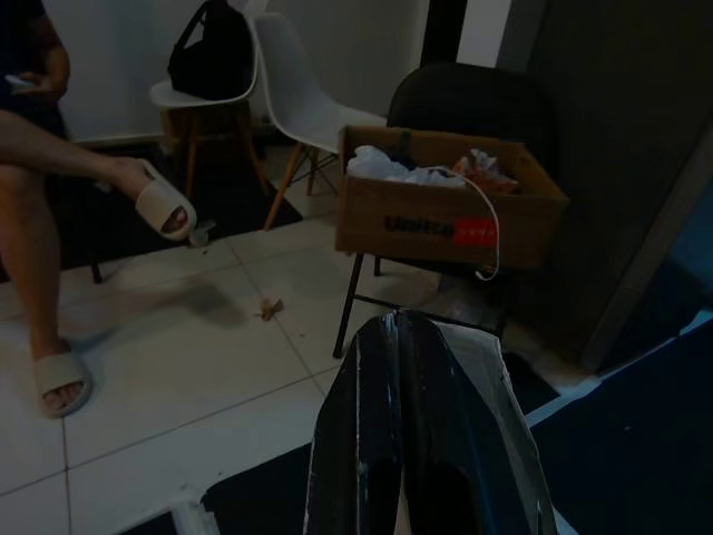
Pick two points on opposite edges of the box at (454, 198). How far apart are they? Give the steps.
Physical size ~ 43.2 cm
Edge pixels: (340, 187), (564, 209)
Size in the image = sqrt((564 - 340)**2 + (209 - 187)**2) = 225 px
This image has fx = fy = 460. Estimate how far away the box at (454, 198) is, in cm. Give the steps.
Depth = focal length * physical size / size in the image = 460 * 43.2 / 225 = 88.3 cm
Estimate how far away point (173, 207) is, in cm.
102.0
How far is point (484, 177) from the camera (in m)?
0.94
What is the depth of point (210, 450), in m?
0.96
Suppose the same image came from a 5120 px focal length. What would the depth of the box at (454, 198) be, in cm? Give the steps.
Depth = focal length * physical size / size in the image = 5120 * 43.2 / 225 = 983.0 cm
